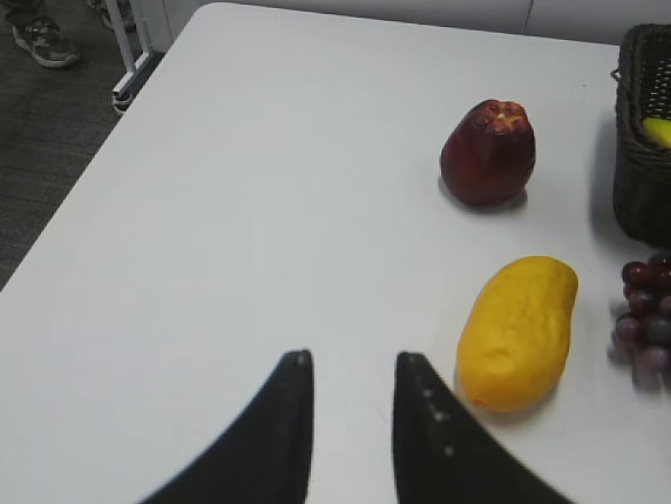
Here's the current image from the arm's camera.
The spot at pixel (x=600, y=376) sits 36.7 centimetres from the camera.
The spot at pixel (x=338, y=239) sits 43.7 centimetres from the camera.
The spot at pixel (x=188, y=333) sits 38.8 centimetres from the camera.
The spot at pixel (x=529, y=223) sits 44.8 centimetres from the camera.
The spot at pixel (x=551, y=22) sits 63.0 centimetres from the camera.
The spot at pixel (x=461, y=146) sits 42.9 centimetres from the camera.
